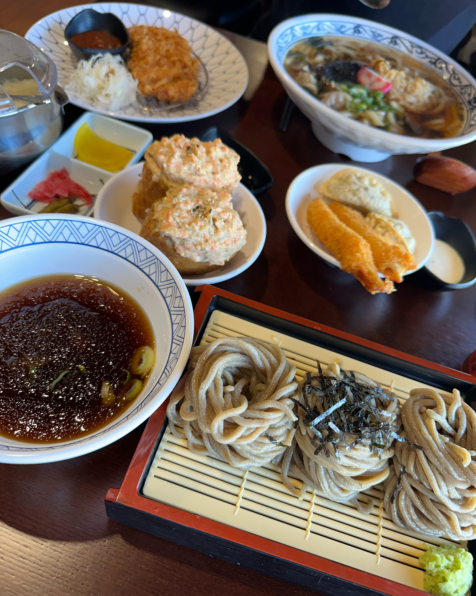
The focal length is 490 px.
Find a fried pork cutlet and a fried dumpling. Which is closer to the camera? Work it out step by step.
Fried pork cutlet: at (162, 63), depth ≈ 51.2 cm
Fried dumpling: at (358, 192), depth ≈ 44.2 cm
Comparison: 44.2 < 51.2
Answer: fried dumpling
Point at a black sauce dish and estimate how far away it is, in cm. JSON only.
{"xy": [246, 162], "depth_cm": 45.7}
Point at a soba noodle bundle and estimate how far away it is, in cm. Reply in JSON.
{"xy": [342, 435], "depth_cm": 30.2}
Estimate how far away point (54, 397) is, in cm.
30.1
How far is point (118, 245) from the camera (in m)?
0.32
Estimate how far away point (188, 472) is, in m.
0.30
